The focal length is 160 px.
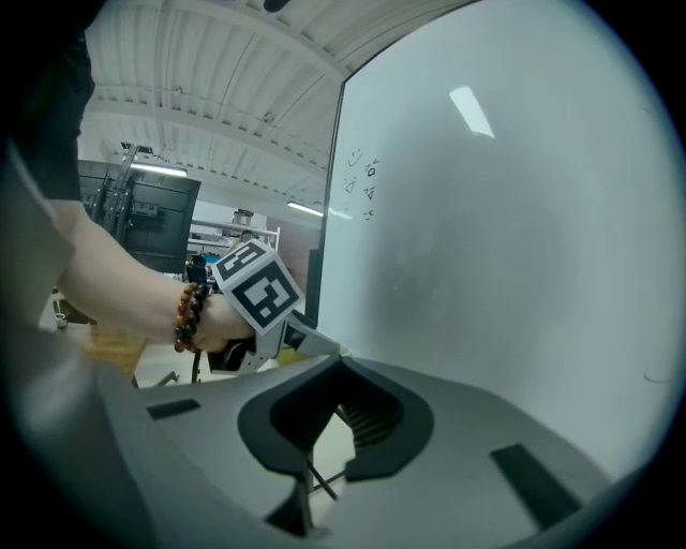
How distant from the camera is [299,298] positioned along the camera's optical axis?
178mm

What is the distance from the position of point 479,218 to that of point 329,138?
2.564 metres

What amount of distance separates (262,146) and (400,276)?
2.781m

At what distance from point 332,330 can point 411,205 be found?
0.795 feet

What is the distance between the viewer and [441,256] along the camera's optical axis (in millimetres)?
153

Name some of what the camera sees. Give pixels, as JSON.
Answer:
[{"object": "bead bracelet", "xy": [189, 314]}]

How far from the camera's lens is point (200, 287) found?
15.8 cm

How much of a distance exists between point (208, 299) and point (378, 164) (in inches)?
11.97

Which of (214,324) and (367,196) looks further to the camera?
(367,196)

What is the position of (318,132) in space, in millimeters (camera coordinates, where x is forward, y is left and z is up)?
(1759, 337, 1888)

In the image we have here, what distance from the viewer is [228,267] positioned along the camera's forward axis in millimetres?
155

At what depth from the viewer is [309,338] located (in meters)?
0.210

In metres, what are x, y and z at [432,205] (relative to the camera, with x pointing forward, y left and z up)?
(0.160, -0.099, 0.076)

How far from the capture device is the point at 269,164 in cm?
245.1

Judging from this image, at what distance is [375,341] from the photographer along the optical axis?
0.212m

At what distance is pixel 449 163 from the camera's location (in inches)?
5.58

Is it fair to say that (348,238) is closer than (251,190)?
Yes

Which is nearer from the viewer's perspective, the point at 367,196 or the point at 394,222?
the point at 394,222
